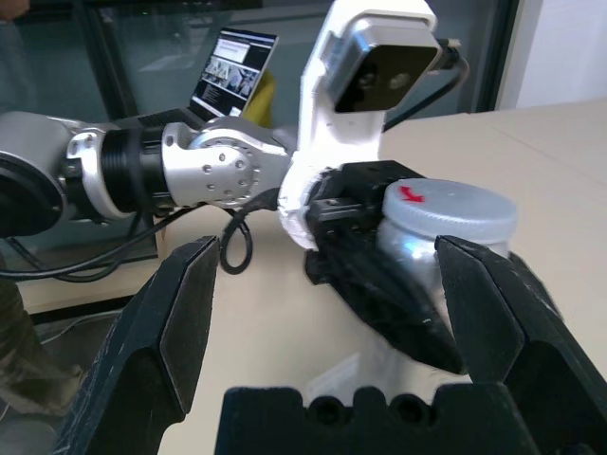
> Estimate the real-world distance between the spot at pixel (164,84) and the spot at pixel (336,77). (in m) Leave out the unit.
1.115
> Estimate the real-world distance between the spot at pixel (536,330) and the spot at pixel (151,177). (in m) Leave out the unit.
0.228
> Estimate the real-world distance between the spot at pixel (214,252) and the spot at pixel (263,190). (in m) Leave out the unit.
0.141
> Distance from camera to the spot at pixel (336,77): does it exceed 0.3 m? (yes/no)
no
